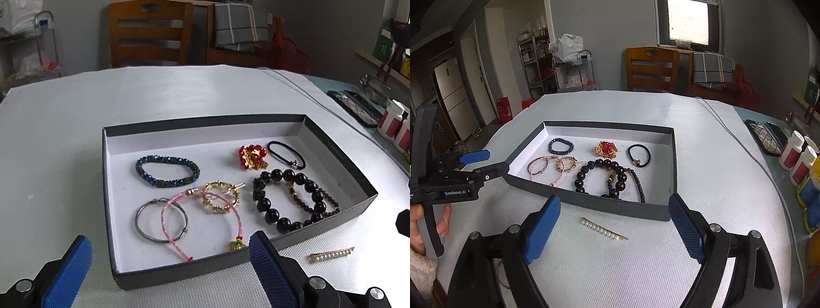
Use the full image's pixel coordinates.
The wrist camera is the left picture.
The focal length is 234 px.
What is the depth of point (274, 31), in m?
0.948
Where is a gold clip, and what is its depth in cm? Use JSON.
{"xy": [220, 196], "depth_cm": 22.2}
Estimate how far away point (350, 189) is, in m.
0.237
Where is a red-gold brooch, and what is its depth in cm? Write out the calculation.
Location: (253, 156)
Opposite edges: (252, 144), (253, 169)
Apparent span = sqrt((253 - 252)**2 + (169 - 144)**2) = 25 px
Physical span ~ 2.9 cm
Distance = focal length * physical span / apparent span = 234 * 2.9 / 25 = 27.1 cm
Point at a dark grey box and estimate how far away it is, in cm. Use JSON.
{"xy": [338, 156], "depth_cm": 25.3}
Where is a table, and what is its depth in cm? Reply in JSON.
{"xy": [50, 137], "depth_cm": 30.2}
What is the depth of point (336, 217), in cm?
18.1
